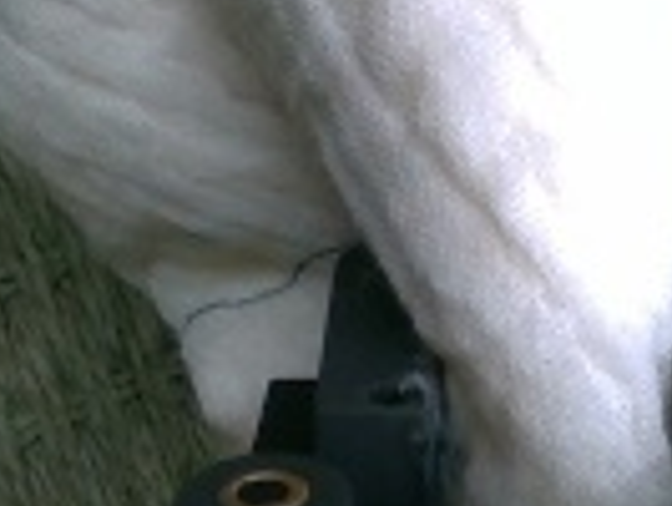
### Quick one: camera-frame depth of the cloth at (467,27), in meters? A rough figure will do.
0.07 m

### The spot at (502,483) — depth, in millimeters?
79 mm

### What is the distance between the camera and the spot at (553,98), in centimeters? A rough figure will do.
7 cm

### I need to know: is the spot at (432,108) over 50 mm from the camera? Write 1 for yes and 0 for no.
1

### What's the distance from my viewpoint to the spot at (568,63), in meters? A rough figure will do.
0.07 m

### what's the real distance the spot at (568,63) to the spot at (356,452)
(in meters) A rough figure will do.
0.03 m

